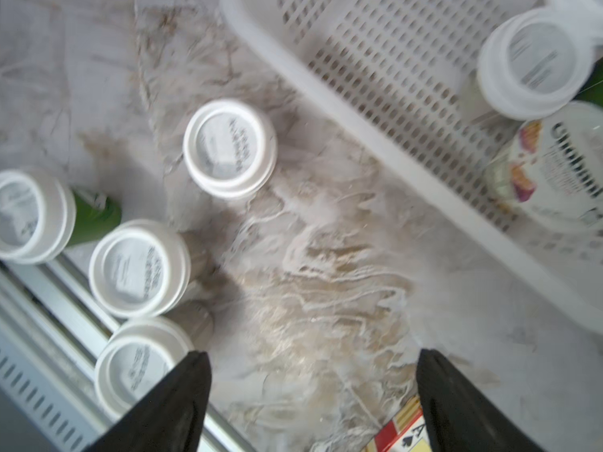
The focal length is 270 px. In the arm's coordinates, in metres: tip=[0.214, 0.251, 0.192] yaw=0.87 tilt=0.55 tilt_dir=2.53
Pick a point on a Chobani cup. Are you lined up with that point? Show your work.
Chobani cup: at (31, 217)
Spot straight below the gripper: (326, 280)
Error right in the image ≈ -0.235 m
Error up in the image ≈ 0.054 m
Image right, in the arm's axes = (cos(yaw), sin(yaw)) = (cos(0.87), sin(0.87)) = (0.645, 0.764)
Image up, in the arm's axes = (-sin(yaw), cos(yaw)) = (-0.764, 0.645)
Move = error right × image right + error up × image up = -0.235 × (0.645, 0.764) + 0.054 × (-0.764, 0.645) = (-0.193, -0.145) m
New position = tip + move = (0.214, 0.251) + (-0.193, -0.145) = (0.021, 0.106) m
Length of the move = √((-0.193)² + (-0.145)²) = 0.241 m
Lined up (within 0.02 m)? 0.241 ≥ 0.02, so no
